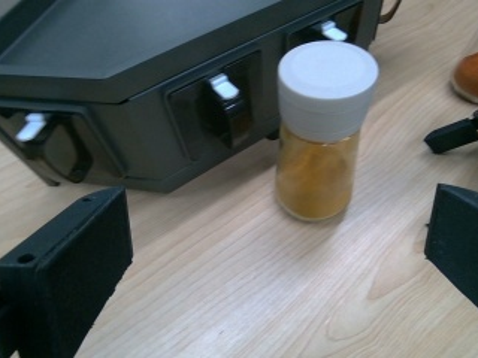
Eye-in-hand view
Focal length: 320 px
The actual distance between the dark tray at pixel (112,76) and the white lid at pixel (326,84) is close to 12.2 cm.
The white lid has a depth from the camera of 16.7 cm.
The physical width of the white lid comes out to 4.9 cm.
The camera is separated from the dark tray by 18.9 cm.
